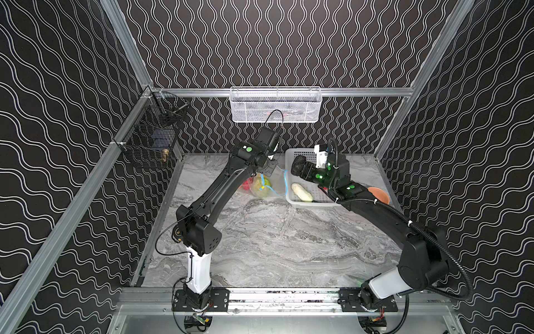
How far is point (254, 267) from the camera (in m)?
0.839
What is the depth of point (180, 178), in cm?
112.7
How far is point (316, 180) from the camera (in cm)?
72.5
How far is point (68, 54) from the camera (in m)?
0.559
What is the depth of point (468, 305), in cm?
68.4
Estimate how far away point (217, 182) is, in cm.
51.9
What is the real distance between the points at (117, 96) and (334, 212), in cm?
101.2
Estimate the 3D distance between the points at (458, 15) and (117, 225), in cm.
141.4
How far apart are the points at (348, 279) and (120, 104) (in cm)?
109.2
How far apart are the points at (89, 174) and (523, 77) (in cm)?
122.8
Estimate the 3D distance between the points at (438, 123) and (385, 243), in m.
0.535
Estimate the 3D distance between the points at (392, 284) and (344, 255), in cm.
30.9
